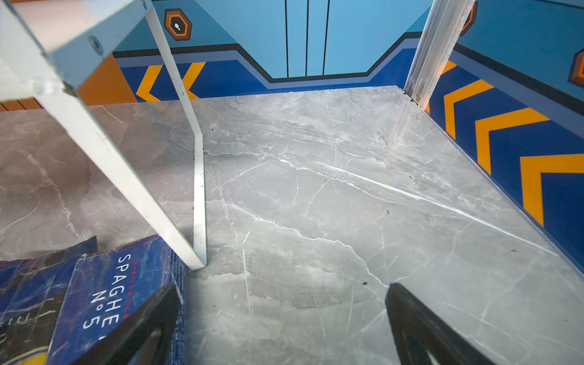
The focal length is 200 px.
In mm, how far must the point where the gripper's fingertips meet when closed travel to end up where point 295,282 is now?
86

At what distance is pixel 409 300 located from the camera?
8.0 cm

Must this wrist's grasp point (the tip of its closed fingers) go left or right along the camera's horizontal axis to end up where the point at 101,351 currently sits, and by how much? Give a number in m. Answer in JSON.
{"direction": "left", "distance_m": 0.048}

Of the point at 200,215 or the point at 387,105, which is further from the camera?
the point at 387,105

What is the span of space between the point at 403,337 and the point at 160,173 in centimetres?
29.0

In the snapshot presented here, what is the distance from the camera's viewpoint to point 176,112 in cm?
37.4

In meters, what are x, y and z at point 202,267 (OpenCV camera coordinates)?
(-0.075, 0.074, 0.182)

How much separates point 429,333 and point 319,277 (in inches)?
4.45

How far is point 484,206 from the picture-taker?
0.217 metres

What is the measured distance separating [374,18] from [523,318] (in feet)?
1.377

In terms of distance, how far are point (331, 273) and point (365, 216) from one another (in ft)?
0.228

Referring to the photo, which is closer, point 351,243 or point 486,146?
point 351,243

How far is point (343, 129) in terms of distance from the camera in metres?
0.320

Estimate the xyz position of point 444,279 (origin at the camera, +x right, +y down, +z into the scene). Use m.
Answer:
(0.133, 0.079, 0.172)

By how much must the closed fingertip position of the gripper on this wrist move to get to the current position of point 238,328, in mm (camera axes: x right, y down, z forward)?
(-36, 55, 60)

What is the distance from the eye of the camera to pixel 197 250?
195 mm

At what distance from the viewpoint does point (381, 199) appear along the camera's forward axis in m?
0.228

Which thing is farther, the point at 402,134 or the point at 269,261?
the point at 402,134

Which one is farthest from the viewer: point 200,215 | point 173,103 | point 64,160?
point 173,103

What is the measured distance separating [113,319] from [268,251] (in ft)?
0.376

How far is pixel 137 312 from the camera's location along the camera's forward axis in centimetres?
6.9

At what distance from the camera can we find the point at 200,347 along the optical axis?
14.8 centimetres

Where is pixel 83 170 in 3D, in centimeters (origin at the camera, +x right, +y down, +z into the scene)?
(-27.8, -1.0, 28.1)

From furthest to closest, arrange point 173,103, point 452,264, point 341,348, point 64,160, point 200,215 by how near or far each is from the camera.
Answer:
point 173,103
point 64,160
point 200,215
point 452,264
point 341,348

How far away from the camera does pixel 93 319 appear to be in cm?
12.9

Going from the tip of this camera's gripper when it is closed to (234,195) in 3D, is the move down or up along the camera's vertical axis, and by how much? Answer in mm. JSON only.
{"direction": "up", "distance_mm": 32}

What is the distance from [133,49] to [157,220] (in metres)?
0.400
